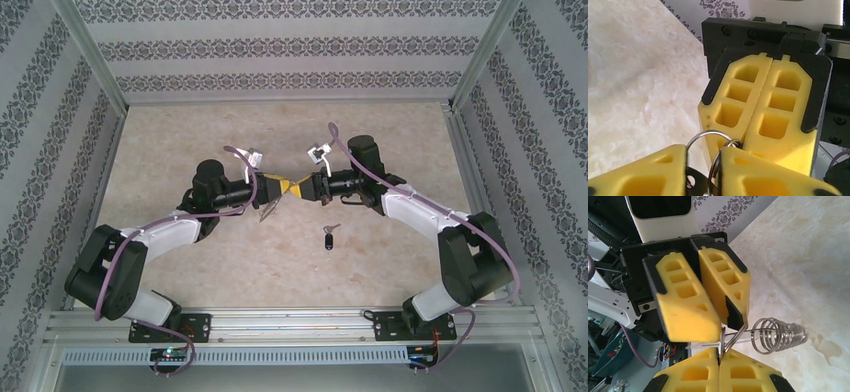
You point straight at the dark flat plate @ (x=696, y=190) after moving zero centimetres to the left and one centimetre down.
